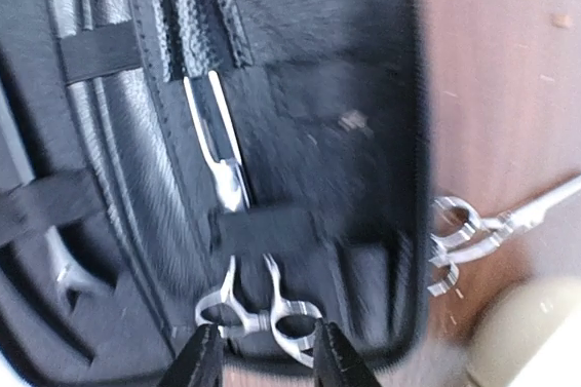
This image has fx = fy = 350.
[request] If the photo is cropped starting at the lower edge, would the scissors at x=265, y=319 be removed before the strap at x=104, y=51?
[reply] yes
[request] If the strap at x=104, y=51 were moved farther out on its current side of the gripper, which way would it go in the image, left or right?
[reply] left
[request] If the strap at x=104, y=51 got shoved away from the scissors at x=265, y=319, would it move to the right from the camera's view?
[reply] no
